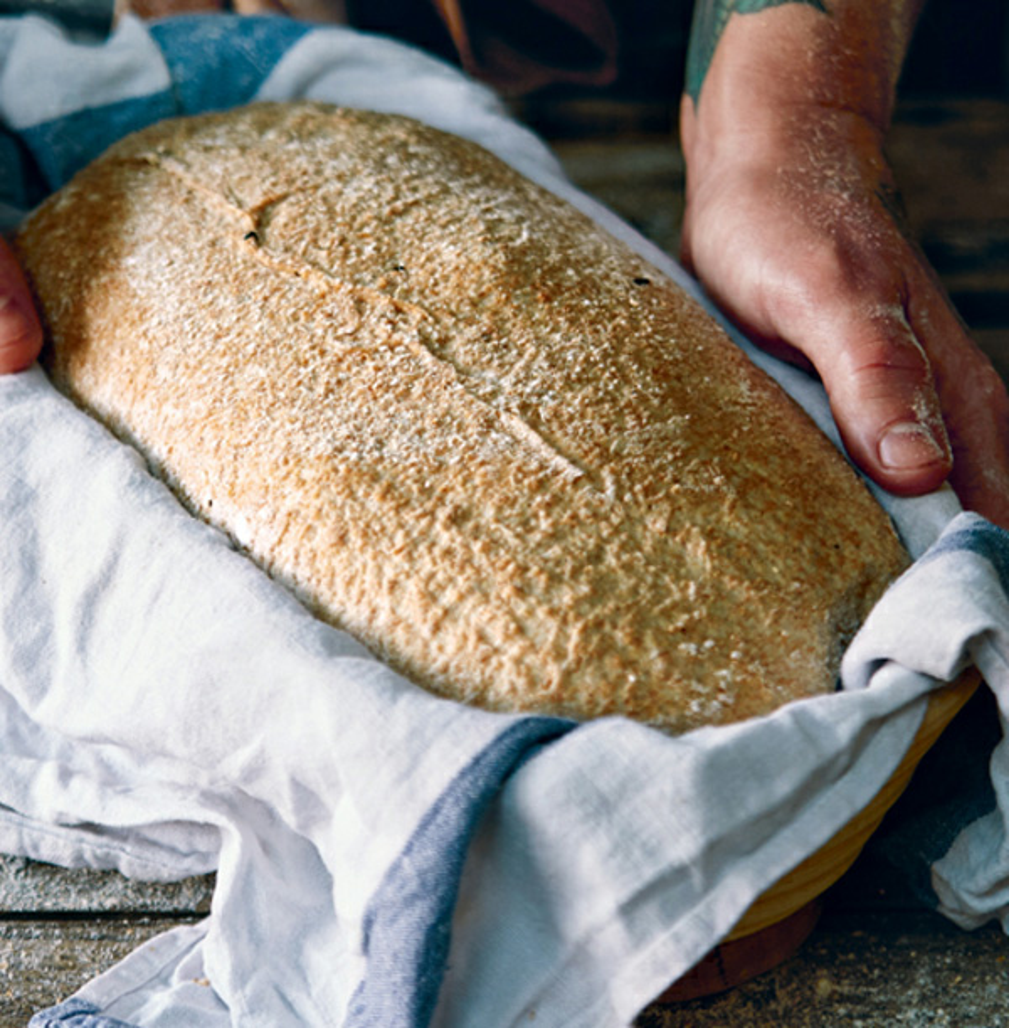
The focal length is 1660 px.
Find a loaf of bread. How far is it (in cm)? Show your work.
Location: (454, 419)
Opposite edges: (64, 190), (845, 641)
Size in pixels = sqrt((845 - 64)**2 + (641 - 190)**2) = 902 px
Actual size ~ 26.0 cm
Depth = focal length * actual size / size in pixels = 1660 * 26.0 / 902 = 47.8 cm
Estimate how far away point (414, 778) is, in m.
0.402
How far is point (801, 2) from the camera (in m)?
0.629
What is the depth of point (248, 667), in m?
0.435
